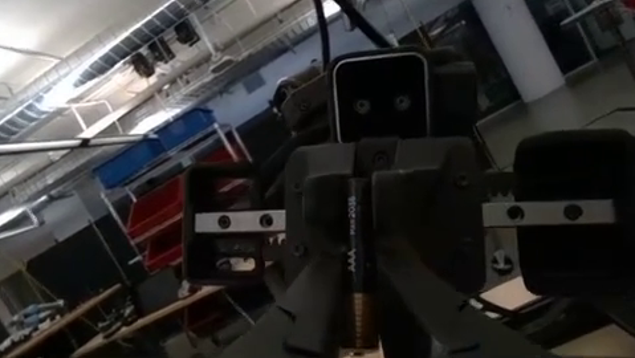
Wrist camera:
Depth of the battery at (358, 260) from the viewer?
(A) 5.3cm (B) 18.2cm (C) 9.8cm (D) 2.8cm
(C)

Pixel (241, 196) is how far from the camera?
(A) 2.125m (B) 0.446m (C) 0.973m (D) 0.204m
(D)

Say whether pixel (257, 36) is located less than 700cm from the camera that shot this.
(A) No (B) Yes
(B)

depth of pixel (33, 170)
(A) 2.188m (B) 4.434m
(B)

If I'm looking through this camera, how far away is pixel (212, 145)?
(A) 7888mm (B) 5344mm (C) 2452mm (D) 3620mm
(D)

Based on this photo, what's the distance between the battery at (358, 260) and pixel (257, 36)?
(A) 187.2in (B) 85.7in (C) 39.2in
(A)

